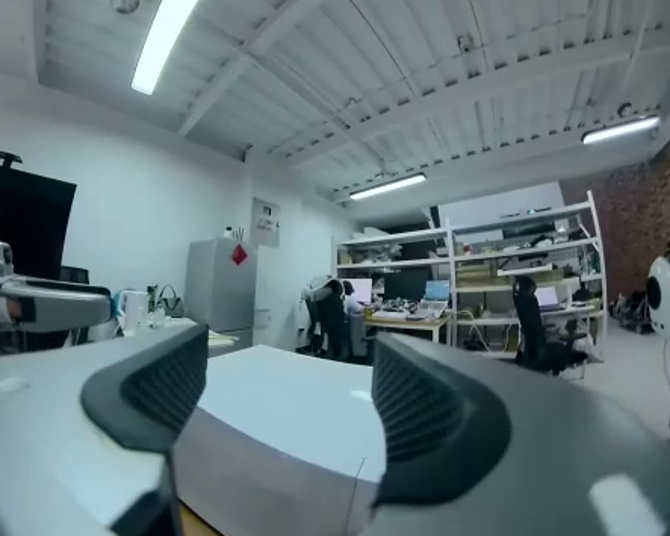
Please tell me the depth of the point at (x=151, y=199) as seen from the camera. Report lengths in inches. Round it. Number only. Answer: 75
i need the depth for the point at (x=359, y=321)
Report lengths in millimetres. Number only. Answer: 2317
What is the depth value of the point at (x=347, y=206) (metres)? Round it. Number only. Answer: 4.99
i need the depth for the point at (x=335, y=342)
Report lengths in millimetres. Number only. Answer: 2294
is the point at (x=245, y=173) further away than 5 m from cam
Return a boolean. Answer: false
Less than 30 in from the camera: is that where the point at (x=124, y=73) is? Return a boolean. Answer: false
